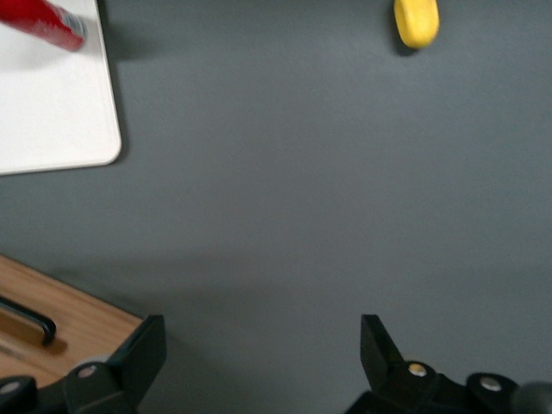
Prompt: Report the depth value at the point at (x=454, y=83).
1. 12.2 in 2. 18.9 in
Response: 2. 18.9 in

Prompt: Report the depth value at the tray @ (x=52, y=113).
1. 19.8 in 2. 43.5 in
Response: 1. 19.8 in

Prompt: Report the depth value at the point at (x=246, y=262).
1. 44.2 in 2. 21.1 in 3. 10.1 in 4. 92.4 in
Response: 2. 21.1 in

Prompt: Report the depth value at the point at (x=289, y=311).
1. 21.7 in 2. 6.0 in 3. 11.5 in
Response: 1. 21.7 in

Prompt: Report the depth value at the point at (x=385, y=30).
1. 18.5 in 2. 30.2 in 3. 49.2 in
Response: 1. 18.5 in

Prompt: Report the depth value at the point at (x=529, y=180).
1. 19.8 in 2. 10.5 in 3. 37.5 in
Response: 1. 19.8 in

